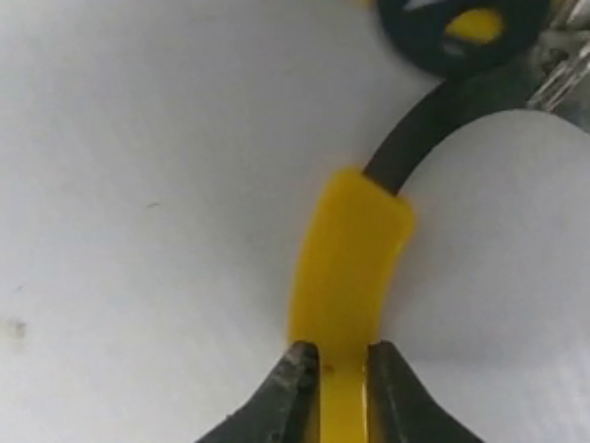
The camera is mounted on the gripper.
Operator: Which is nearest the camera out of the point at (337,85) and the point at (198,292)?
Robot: I'd say the point at (337,85).
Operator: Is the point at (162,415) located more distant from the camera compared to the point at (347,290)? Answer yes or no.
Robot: yes
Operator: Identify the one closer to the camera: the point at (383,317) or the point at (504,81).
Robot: the point at (504,81)
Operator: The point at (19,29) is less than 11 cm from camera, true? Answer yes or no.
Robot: no
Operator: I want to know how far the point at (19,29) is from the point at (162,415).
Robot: Just about 8.5 cm.
